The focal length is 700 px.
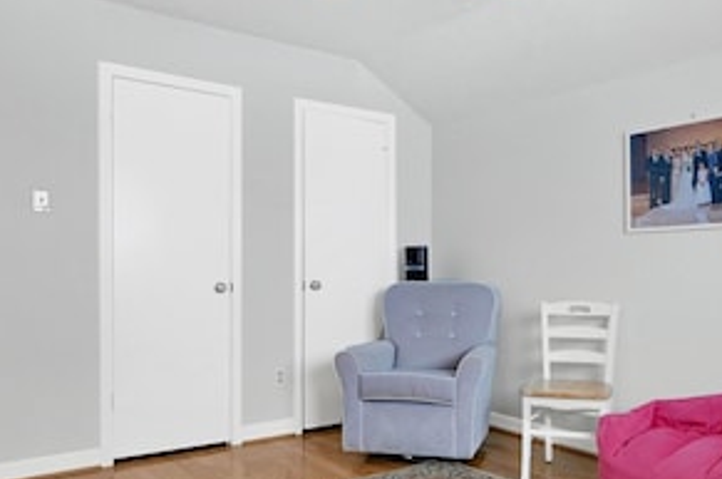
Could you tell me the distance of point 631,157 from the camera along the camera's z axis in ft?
11.6

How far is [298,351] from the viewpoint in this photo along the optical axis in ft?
14.6

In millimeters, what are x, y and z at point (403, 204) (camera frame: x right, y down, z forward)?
(332, -230, 4968)

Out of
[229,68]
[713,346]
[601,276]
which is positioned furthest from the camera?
[229,68]

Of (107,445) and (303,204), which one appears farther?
(303,204)

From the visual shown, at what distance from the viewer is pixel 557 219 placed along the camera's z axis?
4008mm

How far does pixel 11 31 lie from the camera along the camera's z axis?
3804mm

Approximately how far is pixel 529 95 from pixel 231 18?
1.72 meters

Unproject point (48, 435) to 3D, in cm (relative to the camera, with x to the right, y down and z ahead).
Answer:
(-150, 99, 373)

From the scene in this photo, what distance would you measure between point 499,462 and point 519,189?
169 centimetres

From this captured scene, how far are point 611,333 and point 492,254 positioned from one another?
1.19m

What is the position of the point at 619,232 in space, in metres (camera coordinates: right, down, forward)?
(1.40, -0.04, 3.59)

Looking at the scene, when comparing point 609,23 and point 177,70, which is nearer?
point 609,23

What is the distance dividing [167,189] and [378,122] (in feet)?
4.85

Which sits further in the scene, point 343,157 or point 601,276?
point 343,157

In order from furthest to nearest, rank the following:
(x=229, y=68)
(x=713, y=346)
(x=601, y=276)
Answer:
(x=229, y=68) → (x=601, y=276) → (x=713, y=346)

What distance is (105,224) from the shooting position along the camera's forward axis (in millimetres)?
3928

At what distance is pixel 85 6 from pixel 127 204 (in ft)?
3.27

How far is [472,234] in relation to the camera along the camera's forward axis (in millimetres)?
4676

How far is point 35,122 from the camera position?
3823 millimetres

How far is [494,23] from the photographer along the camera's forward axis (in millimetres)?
3805

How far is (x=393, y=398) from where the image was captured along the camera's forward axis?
11.6ft

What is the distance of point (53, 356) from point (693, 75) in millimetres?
3437
